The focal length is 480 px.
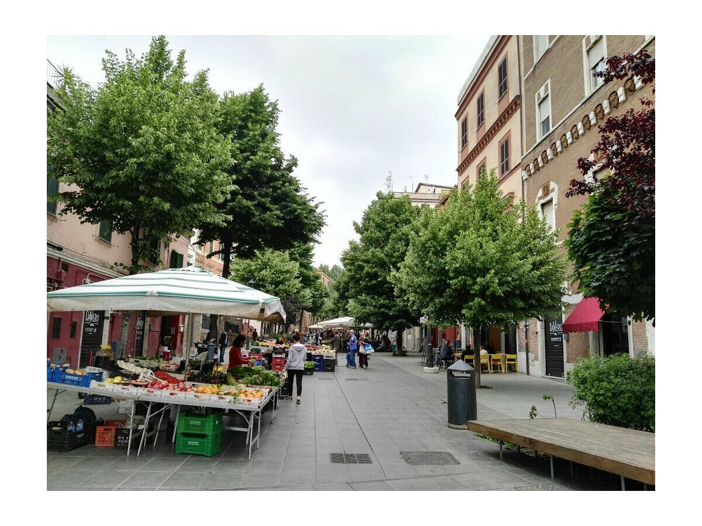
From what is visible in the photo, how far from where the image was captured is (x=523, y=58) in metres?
22.0

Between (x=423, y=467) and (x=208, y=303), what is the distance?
379 centimetres

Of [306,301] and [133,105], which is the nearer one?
[133,105]

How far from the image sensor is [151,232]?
1275cm

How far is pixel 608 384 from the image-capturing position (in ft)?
24.2

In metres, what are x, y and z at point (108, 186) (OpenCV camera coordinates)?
(-5.62, -1.78, 11.19)

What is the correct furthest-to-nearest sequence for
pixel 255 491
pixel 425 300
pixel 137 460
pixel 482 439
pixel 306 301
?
pixel 306 301, pixel 425 300, pixel 482 439, pixel 137 460, pixel 255 491

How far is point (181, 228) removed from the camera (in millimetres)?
12812

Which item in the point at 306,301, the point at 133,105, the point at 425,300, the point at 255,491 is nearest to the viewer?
the point at 255,491

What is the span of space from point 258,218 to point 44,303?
15515mm

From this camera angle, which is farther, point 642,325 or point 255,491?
point 642,325

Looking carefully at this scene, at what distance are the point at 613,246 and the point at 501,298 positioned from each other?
8749 millimetres

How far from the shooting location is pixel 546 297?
15039 millimetres

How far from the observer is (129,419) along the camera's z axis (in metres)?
7.08

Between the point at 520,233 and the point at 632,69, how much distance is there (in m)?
9.68

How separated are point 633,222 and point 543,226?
10843mm

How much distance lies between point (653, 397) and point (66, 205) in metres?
13.1

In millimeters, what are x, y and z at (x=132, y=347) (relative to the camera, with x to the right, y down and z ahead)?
(-9580, 3706, 21156)

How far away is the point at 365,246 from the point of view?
34.8 m

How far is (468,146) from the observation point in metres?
28.9

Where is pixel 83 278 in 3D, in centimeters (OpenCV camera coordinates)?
(-894, 52, 1612)

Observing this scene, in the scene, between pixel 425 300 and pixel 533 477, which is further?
pixel 425 300

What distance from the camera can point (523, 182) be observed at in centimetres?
2152
